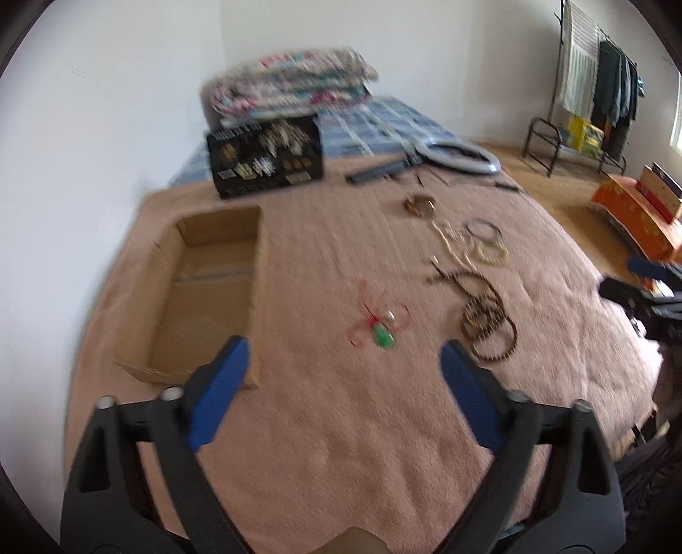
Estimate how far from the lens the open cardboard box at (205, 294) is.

roughly 33.2 centimetres

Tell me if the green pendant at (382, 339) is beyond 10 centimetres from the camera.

yes

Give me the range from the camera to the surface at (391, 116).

roughly 102.9 centimetres

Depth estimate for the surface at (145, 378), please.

roughly 22.7 centimetres

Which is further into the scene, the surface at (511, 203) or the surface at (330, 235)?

the surface at (511, 203)

